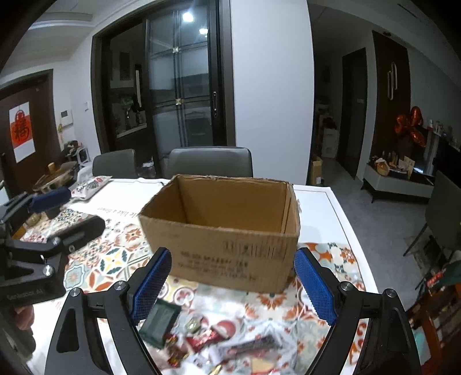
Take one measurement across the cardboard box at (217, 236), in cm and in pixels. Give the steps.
Real size ≈ 19.9 cm
Edge pixels: (211, 284), (225, 177)
Size in the image = √((225 - 211)² + (284 - 177)²) = 108 px
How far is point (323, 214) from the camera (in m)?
0.47
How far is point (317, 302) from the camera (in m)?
0.08
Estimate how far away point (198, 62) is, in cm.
111.6
